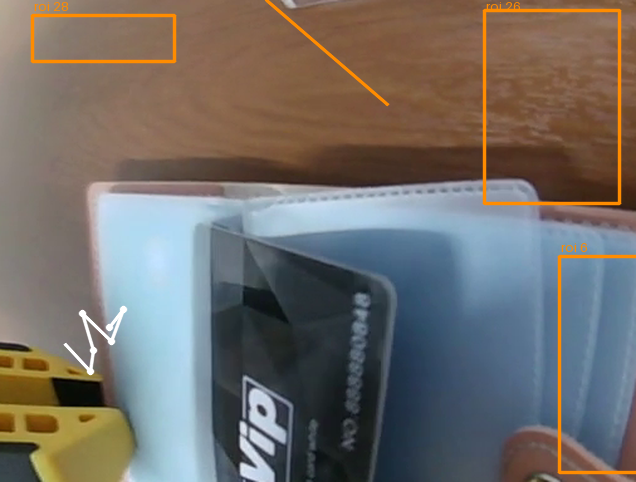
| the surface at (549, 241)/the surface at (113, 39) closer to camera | the surface at (549, 241) |
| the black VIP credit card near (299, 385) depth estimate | 3.5 in |
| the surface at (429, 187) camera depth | 3.2 in |
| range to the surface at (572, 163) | 3.1 in |
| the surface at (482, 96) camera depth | 3.5 in |
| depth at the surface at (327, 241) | 3.6 in |
